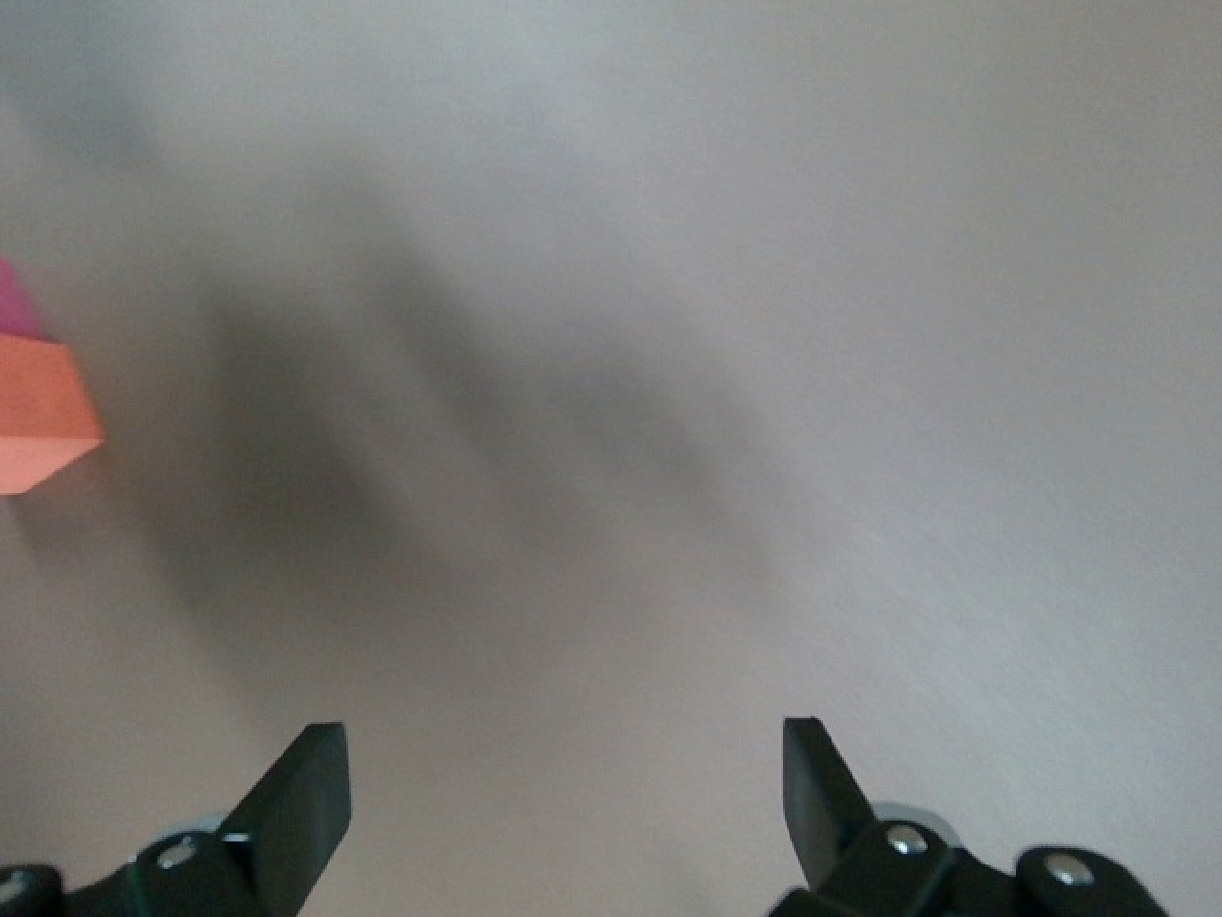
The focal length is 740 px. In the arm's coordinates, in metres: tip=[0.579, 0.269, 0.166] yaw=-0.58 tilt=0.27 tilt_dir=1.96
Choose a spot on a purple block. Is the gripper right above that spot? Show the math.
Purple block: pixel (20, 319)
Going straight down, the gripper lands at: (673, 607)
Error right in the image ~ -0.353 m
Error up in the image ~ 0.148 m
Image right, in the arm's axes = (cos(yaw), sin(yaw)) = (cos(-0.58), sin(-0.58)) = (0.836, -0.548)
Image up, in the arm's axes = (-sin(yaw), cos(yaw)) = (0.548, 0.836)
Move = error right * image right + error up * image up = -0.353 * (0.836, -0.548) + 0.148 * (0.548, 0.836) = (-0.214, 0.317) m
Goal = tip + move = (0.579, 0.269) + (-0.214, 0.317) = (0.365, 0.586) m
Length of the move = sqrt((-0.214)**2 + 0.317**2) = 0.382 m
Lined up (within 0.02 m)? 0.382 >= 0.02, so no
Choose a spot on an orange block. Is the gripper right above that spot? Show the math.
Orange block: pixel (48, 421)
Going straight down, the gripper lands at: (673, 607)
Error right in the image ~ -0.316 m
Error up in the image ~ 0.090 m
Image right, in the arm's axes = (cos(yaw), sin(yaw)) = (cos(-0.58), sin(-0.58)) = (0.836, -0.548)
Image up, in the arm's axes = (-sin(yaw), cos(yaw)) = (0.548, 0.836)
Move = error right * image right + error up * image up = -0.316 * (0.836, -0.548) + 0.090 * (0.548, 0.836) = (-0.215, 0.248) m
Goal = tip + move = (0.579, 0.269) + (-0.215, 0.248) = (0.364, 0.517) m
Length of the move = sqrt((-0.215)**2 + 0.248**2) = 0.328 m
Lined up (within 0.02 m)? 0.328 >= 0.02, so no
